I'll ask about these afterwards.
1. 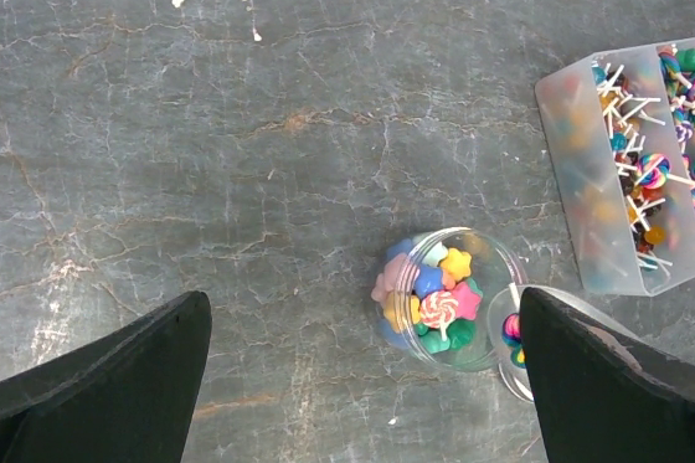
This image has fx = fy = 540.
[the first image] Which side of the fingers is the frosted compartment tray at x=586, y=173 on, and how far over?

16 centimeters to the right, more or less.

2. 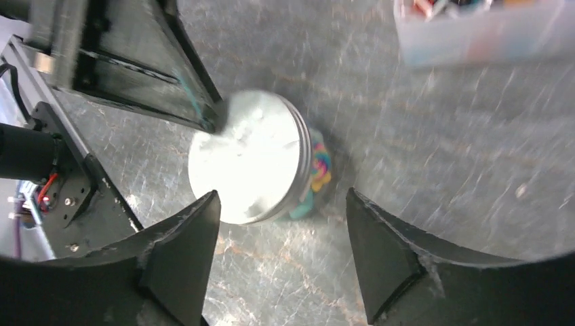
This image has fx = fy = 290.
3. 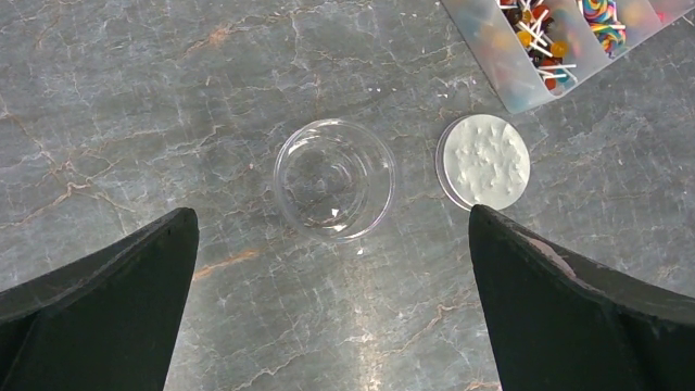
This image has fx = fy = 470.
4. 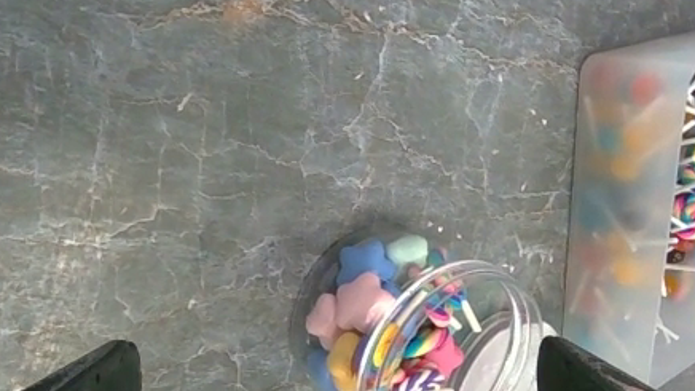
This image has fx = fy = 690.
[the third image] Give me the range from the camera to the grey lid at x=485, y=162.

The camera is 39 centimeters from the grey lid at x=485, y=162.

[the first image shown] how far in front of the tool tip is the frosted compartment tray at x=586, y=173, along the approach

20 centimeters from the fingertips.

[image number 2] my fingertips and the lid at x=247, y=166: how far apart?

Close to 3 centimeters.

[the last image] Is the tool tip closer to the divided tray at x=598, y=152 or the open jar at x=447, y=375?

closer: the open jar

